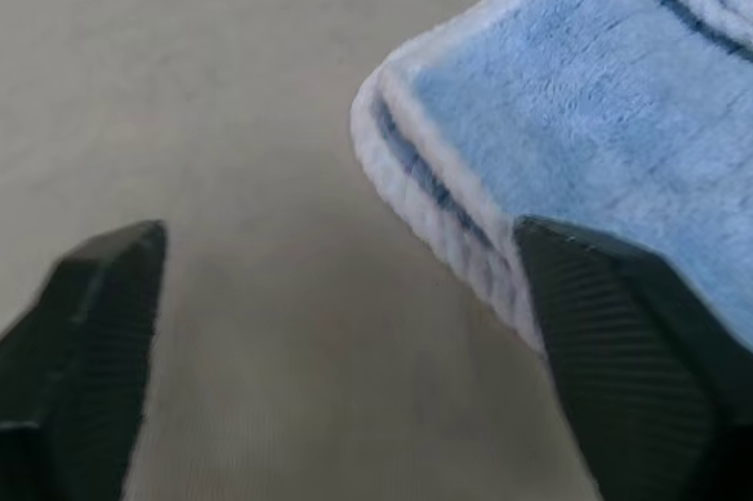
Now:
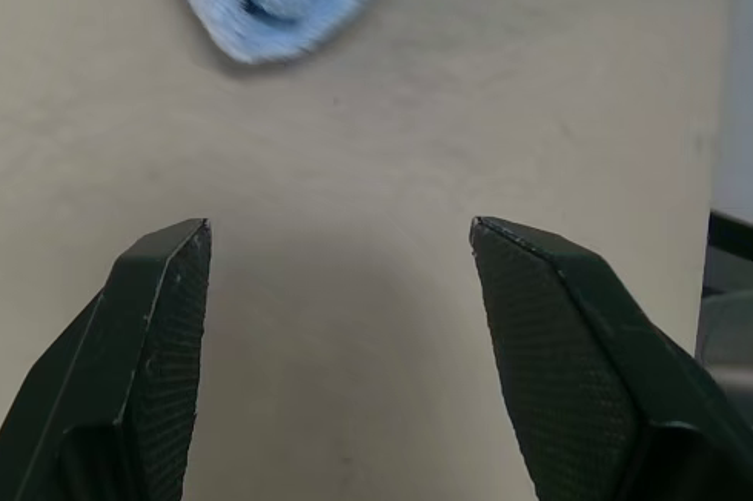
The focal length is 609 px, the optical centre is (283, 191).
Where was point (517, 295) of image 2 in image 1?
on the gripper
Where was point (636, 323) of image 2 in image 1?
on the gripper
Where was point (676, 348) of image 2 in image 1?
on the gripper
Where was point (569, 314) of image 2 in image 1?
on the gripper
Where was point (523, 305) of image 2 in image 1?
on the gripper
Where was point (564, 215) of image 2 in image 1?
out of view
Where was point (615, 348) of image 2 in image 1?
on the gripper
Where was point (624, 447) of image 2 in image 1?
on the gripper
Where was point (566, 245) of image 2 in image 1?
on the gripper
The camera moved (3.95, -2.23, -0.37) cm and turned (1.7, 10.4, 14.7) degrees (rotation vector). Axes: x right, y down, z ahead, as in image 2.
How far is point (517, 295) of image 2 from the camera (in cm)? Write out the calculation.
Match in image 1: it moves with the camera, so can't triangulate
Estimated depth: about 8.5 cm
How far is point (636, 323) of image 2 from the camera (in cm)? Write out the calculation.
Match in image 1: it moves with the camera, so can't triangulate
Estimated depth: about 6.7 cm
